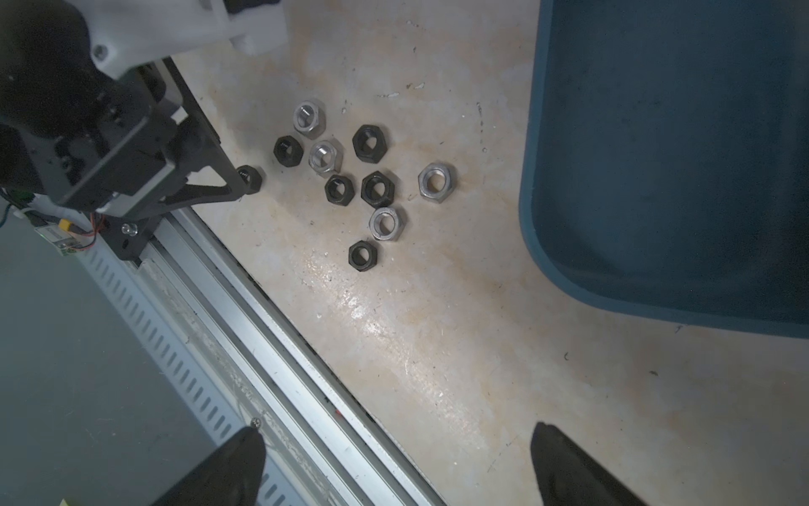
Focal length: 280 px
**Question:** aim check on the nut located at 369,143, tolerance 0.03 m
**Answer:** no

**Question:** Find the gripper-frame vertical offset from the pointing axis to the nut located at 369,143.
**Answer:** Move the gripper 0.071 m up.

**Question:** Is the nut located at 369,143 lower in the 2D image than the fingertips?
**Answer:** No.

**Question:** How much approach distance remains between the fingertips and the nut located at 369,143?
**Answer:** The nut located at 369,143: 0.185 m.

